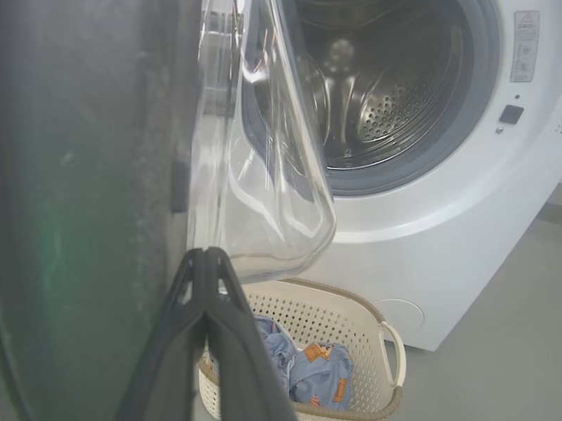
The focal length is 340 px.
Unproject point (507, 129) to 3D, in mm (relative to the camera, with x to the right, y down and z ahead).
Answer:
(287, -104, 493)

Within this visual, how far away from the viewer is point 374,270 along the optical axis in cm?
61.4

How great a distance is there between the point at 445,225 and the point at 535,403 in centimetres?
39.5

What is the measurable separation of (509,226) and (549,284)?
2.018 feet

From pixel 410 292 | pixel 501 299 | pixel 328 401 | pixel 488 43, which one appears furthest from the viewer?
pixel 501 299

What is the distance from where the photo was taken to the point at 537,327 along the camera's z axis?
860 mm

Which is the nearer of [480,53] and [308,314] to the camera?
[480,53]

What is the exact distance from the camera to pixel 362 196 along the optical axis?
56.5cm

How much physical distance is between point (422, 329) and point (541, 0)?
51.6 cm

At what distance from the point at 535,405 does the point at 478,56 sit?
23.84 inches

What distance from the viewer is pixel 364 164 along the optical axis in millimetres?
551

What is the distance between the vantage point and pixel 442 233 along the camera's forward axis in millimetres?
565

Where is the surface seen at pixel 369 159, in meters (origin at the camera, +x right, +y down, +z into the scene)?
(0.129, -0.077, 0.551)

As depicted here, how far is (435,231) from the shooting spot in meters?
0.564

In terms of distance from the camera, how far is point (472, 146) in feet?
1.677

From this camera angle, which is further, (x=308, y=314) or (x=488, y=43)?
(x=308, y=314)

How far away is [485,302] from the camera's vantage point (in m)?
0.892
